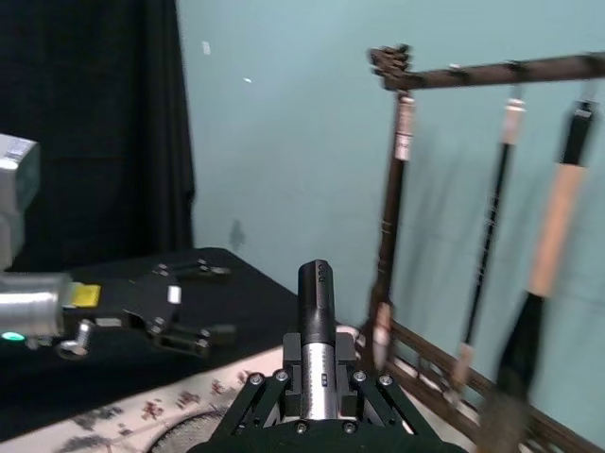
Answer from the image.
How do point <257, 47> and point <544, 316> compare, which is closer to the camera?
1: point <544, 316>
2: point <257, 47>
1
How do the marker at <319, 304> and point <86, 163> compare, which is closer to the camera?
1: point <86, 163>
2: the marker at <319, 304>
2
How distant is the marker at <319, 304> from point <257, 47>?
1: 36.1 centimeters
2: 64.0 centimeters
2
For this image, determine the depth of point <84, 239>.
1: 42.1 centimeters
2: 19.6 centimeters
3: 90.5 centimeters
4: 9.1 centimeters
3
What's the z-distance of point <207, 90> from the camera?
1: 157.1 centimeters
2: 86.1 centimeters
2
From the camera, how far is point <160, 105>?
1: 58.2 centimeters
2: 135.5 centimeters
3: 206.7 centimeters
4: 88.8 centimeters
4
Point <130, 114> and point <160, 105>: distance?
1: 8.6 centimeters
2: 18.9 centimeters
1
